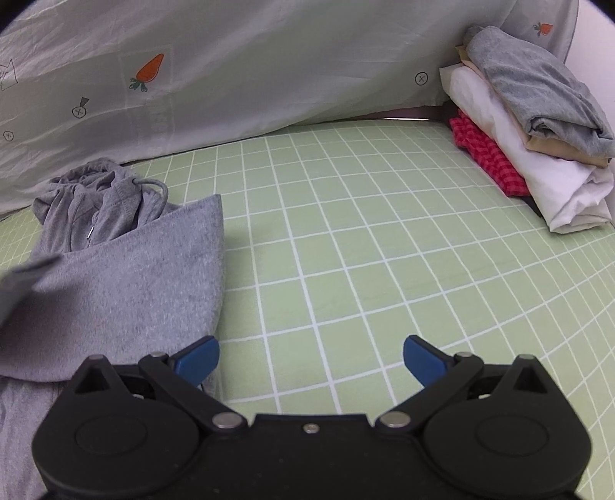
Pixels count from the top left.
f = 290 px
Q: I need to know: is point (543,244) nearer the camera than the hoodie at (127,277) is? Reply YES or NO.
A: NO
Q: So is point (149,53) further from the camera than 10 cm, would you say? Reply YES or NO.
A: YES
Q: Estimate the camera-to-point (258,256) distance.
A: about 25.7 cm
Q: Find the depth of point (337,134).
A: about 41.9 cm
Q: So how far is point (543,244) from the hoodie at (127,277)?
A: about 45.3 cm
